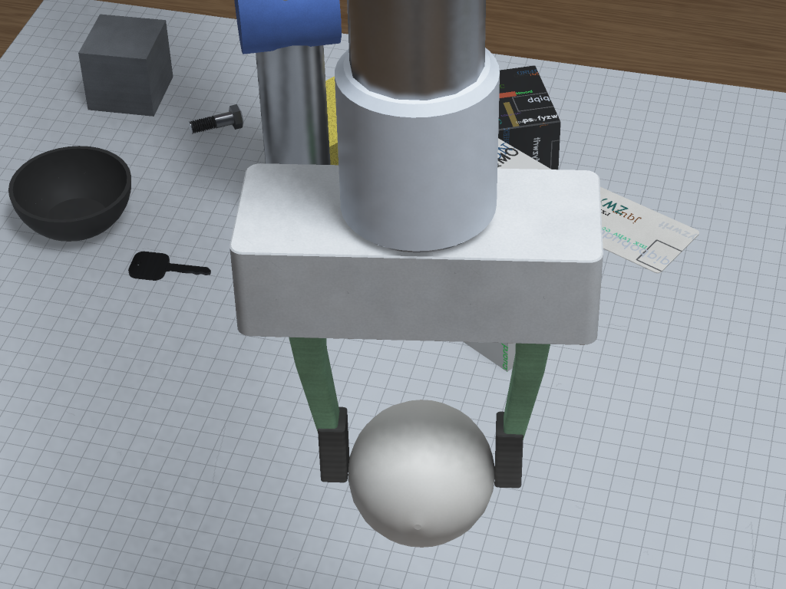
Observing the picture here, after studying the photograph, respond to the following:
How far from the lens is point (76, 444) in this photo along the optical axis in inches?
42.90

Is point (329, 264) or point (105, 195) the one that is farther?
point (105, 195)

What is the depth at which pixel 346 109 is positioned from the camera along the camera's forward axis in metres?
0.570

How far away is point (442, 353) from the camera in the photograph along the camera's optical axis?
1141mm

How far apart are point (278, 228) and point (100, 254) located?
0.635 meters

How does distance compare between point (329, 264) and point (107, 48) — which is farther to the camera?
point (107, 48)

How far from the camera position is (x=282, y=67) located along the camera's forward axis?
1119 millimetres

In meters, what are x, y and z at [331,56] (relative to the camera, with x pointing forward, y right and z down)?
(1.389, -0.047, -0.185)

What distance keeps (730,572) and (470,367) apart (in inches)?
8.59

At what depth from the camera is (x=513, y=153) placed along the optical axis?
1.103 meters

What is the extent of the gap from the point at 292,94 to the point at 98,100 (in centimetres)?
25.7

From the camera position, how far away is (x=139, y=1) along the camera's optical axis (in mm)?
2952

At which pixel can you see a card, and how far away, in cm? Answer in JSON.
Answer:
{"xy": [642, 232], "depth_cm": 122.3}

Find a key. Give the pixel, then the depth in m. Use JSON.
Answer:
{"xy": [159, 266], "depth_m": 1.205}

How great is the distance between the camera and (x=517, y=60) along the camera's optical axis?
1.379 metres

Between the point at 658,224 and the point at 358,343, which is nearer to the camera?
the point at 358,343

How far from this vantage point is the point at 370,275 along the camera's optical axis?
1.963 ft

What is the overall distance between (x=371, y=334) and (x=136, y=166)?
708 mm

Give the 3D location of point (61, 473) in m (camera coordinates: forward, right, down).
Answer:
(1.072, -0.199, 0.107)
